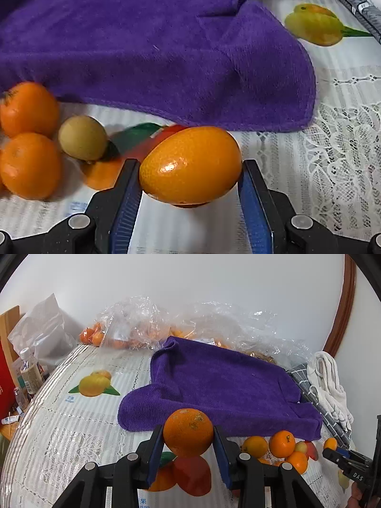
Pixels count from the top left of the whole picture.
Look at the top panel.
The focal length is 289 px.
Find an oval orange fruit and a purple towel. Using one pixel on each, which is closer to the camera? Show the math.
Oval orange fruit: pixel (191, 165), depth ≈ 10.0 cm
Purple towel: pixel (129, 36), depth ≈ 23.3 cm
Comparison: 10.0 < 23.3
Answer: oval orange fruit
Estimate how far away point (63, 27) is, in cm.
26.4
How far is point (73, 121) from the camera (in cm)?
15.5
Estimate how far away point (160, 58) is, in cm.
15.9
